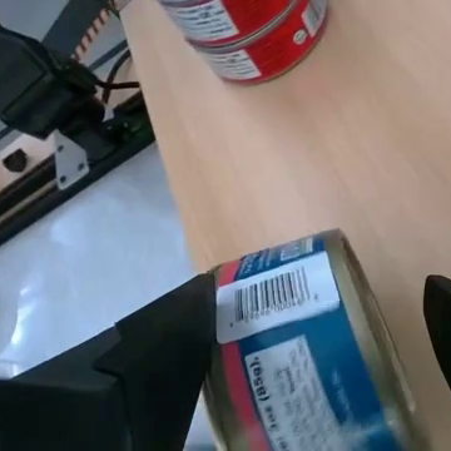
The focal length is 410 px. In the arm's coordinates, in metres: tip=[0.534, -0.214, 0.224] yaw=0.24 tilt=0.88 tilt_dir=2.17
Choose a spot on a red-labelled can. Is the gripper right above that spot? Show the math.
Red-labelled can: pixel (249, 62)
Where the gripper would land: (320, 300)
Error right in the picture ≈ -0.049 m
Error up in the picture ≈ 0.157 m
Picture right, in the arm's axes = (cos(yaw), sin(yaw)) = (cos(0.24), sin(0.24)) = (0.971, 0.238)
Picture up, in the arm's axes = (-sin(yaw), cos(yaw)) = (-0.238, 0.971)
Move = error right · picture right + error up · picture up = -0.049 · (0.971, 0.238) + 0.157 · (-0.238, 0.971) = (-0.085, 0.141) m
Goal = tip + move = (0.534, -0.214) + (-0.085, 0.141) = (0.449, -0.073) m
Distance to move = √((-0.085)² + 0.141²) = 0.165 m
Lined up (within 0.02 m)? 0.165 ≥ 0.02, so no
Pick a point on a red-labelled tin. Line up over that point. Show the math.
Red-labelled tin: pixel (217, 23)
Where the gripper would land: (320, 300)
Error right in the picture ≈ -0.053 m
Error up in the picture ≈ 0.154 m
Picture right, in the arm's axes = (cos(yaw), sin(yaw)) = (cos(0.24), sin(0.24)) = (0.971, 0.238)
Picture up, in the arm's axes = (-sin(yaw), cos(yaw)) = (-0.238, 0.971)
Move = error right · picture right + error up · picture up = -0.053 · (0.971, 0.238) + 0.154 · (-0.238, 0.971) = (-0.088, 0.137) m
Goal = tip + move = (0.534, -0.214) + (-0.088, 0.137) = (0.446, -0.077) m
Distance to move = √((-0.088)² + 0.137²) = 0.163 m
Already lined up (within 0.02 m)? 0.163 ≥ 0.02, so no
